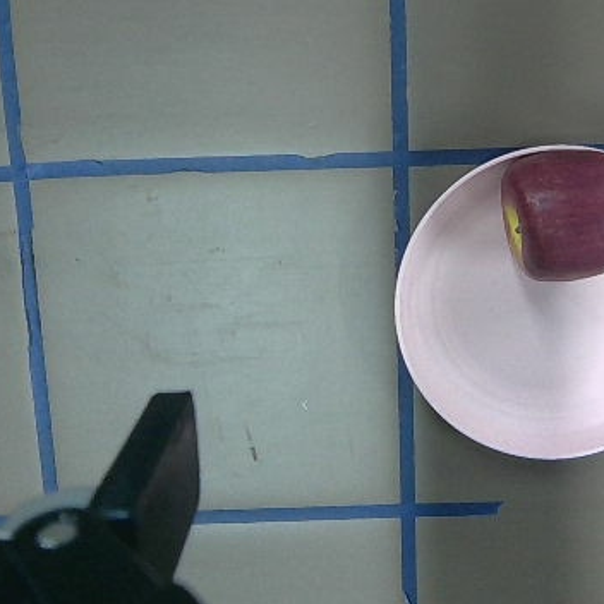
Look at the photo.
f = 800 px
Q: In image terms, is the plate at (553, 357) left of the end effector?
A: no
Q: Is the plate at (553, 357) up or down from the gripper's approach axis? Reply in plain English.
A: Shift down.
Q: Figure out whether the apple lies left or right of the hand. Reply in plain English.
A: My answer: right.
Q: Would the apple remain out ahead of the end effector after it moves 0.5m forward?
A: no
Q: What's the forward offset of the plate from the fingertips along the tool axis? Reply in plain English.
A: It's 0.348m.
